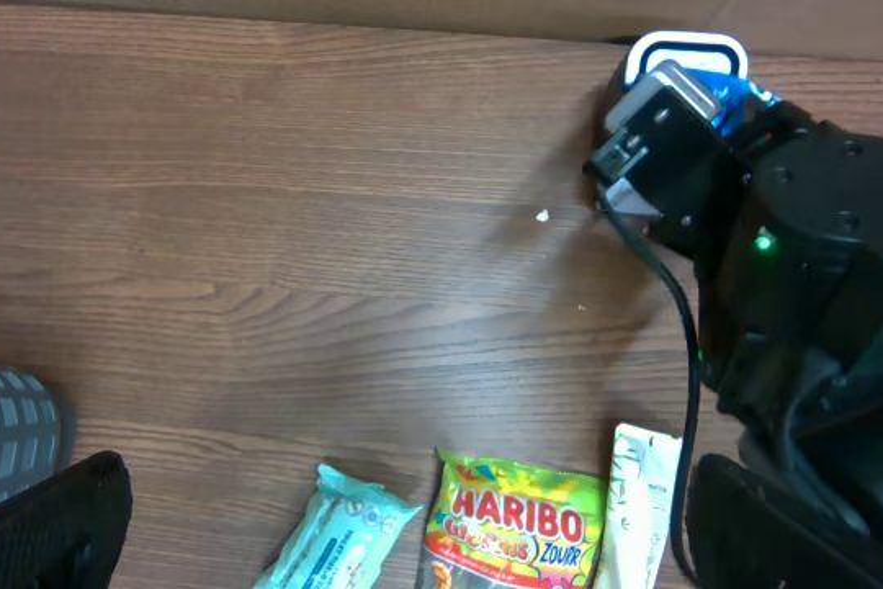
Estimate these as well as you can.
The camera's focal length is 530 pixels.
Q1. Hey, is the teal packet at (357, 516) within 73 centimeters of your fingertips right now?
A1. yes

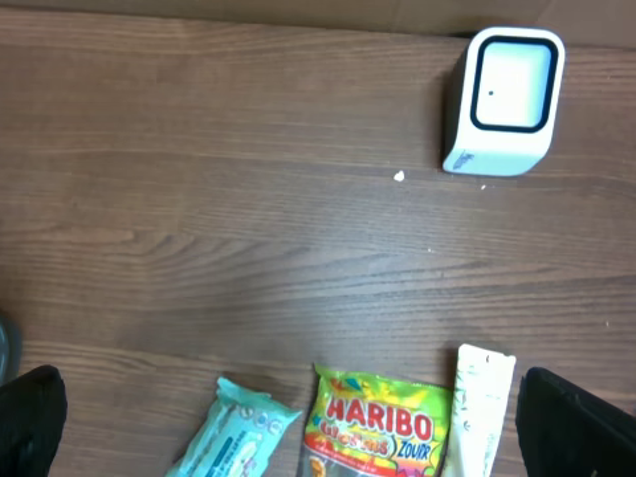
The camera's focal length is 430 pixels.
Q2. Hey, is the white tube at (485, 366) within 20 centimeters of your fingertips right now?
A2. no

